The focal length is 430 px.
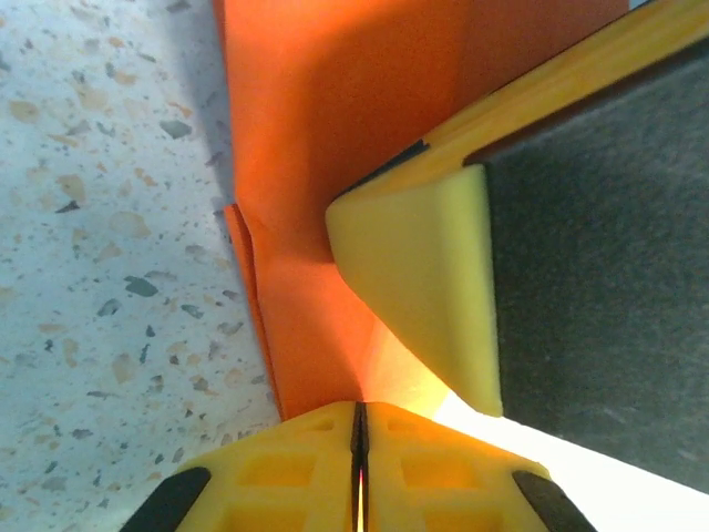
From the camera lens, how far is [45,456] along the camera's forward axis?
0.072 m

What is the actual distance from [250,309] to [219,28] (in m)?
0.047

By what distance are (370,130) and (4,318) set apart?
2.65 inches

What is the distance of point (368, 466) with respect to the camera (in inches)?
2.53

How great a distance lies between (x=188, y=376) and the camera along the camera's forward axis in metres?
0.079

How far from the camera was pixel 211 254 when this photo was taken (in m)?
0.075

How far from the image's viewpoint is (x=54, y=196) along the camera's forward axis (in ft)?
0.209

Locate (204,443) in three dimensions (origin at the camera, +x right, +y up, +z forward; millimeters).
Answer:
(-29, -35, 84)

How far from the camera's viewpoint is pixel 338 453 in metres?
0.067

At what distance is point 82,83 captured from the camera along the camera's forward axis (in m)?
0.062

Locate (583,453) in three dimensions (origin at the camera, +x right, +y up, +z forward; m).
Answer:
(0.074, -0.061, 0.138)

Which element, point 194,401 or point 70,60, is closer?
point 70,60

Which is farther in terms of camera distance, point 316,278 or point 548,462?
point 548,462

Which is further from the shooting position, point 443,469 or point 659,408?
point 443,469

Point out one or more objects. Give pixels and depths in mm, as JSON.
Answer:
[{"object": "paper plane", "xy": [321, 200], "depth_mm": 80}]

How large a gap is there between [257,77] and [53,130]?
31 mm

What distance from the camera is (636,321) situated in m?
0.043

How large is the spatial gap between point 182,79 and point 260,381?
5.6 centimetres
